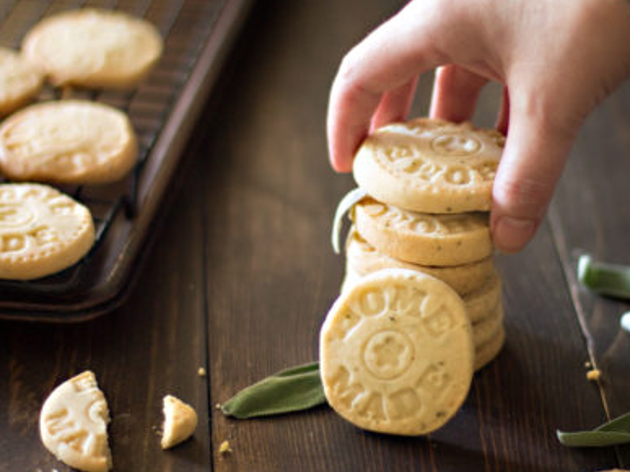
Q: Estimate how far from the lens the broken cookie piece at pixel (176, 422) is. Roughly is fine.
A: about 56 centimetres
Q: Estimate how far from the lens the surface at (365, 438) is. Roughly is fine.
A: about 57 centimetres
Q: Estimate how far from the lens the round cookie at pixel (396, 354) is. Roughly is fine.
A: about 56 centimetres
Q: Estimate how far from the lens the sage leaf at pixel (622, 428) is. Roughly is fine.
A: about 58 centimetres
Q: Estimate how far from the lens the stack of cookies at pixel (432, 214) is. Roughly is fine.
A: about 57 centimetres
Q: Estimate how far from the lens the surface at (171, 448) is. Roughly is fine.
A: about 56 centimetres
